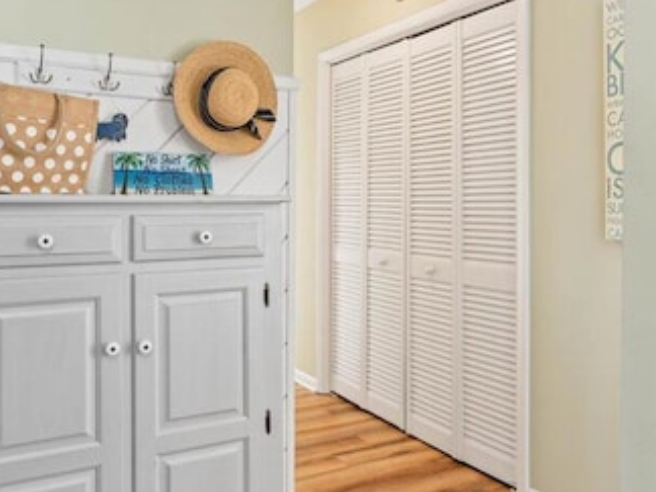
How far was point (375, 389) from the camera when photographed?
4.00 metres

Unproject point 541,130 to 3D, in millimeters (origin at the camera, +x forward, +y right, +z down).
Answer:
(2784, 894, -488)

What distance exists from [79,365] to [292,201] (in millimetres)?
1069

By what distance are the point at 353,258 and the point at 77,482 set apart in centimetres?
267

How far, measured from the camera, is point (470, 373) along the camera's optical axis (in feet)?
10.7

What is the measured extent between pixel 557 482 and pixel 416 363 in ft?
3.47

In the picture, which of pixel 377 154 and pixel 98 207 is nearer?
pixel 98 207

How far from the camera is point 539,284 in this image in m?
2.83

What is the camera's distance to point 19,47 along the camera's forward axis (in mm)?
1989

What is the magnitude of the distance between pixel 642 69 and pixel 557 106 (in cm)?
229

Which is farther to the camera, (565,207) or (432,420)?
(432,420)

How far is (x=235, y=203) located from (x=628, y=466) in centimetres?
144

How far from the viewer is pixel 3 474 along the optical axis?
1.57 m

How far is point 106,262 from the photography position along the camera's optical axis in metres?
1.69

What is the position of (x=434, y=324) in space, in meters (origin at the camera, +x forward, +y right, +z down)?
(3.49, 0.55, 0.40)

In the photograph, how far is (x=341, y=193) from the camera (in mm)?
4283

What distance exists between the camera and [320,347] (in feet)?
14.5

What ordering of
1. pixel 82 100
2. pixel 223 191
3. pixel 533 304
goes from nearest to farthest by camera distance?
pixel 82 100 → pixel 223 191 → pixel 533 304

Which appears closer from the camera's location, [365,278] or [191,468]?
[191,468]

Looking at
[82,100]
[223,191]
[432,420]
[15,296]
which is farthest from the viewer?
[432,420]

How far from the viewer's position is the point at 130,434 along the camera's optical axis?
1.73 meters

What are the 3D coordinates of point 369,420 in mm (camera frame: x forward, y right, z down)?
(3947, 238, 1008)

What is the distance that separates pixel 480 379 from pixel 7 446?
2.20 m
